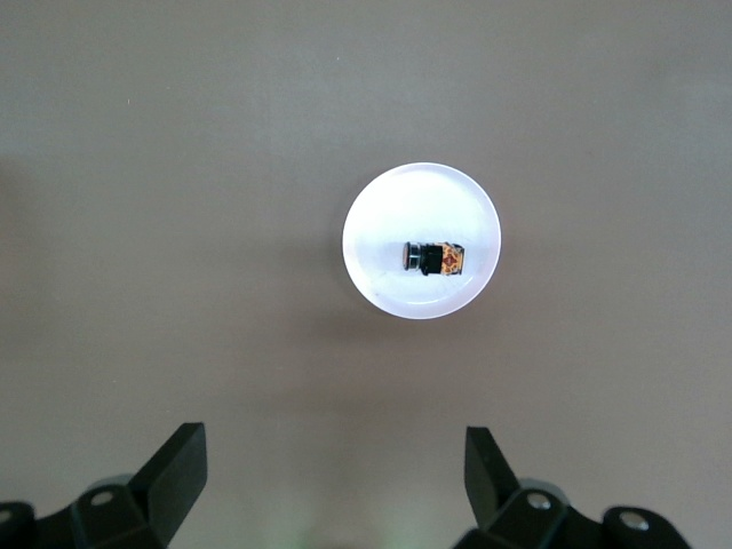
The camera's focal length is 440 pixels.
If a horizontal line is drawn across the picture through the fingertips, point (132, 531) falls below it.
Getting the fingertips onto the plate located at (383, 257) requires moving 1.3 inches to the right, 1.5 inches up and 15.0 inches forward.
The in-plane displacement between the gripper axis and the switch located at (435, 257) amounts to 3.6 inches to the right and 1.6 inches up.
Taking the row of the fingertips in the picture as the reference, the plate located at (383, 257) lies above it.
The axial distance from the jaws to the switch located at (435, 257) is 13.9 inches.
